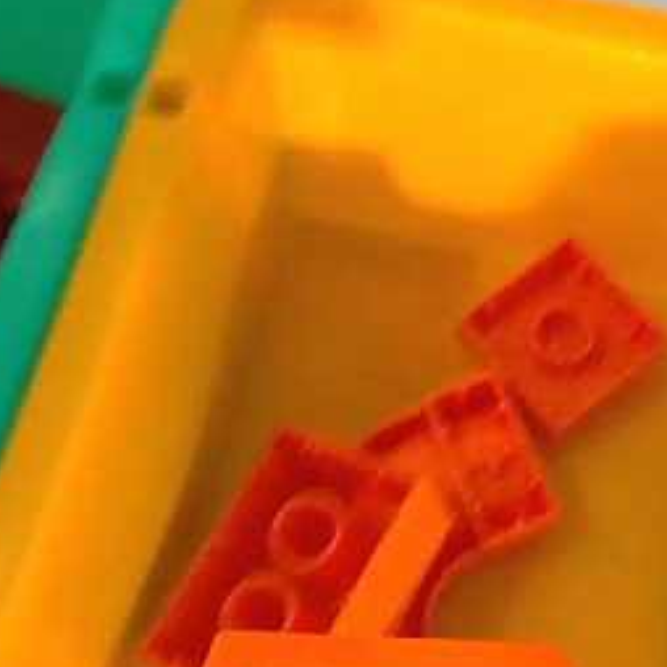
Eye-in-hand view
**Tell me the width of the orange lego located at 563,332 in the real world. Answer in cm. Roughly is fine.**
Just about 3cm.

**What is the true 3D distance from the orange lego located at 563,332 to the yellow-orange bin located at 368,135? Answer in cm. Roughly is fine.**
Just about 6cm.

